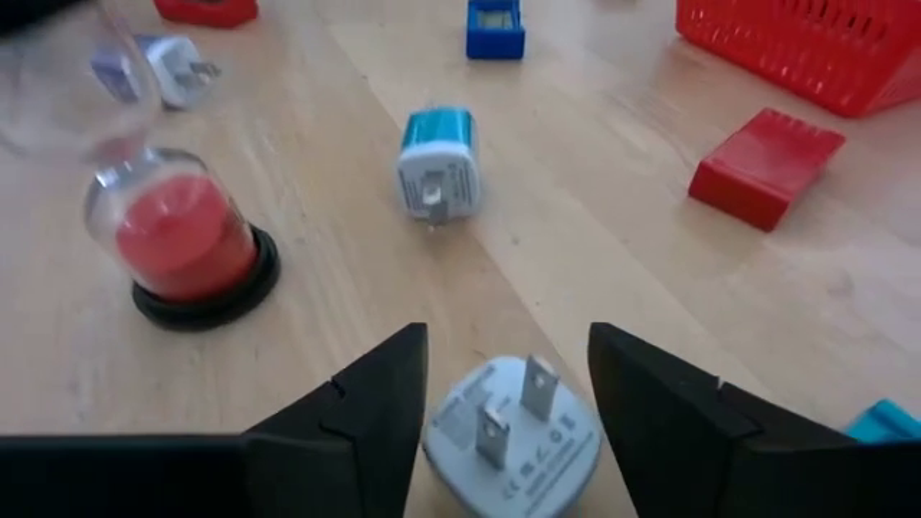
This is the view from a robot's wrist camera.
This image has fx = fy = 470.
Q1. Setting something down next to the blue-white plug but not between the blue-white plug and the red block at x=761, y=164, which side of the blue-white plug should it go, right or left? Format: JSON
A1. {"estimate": "left"}

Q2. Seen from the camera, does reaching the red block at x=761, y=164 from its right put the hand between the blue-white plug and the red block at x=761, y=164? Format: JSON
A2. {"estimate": "no"}

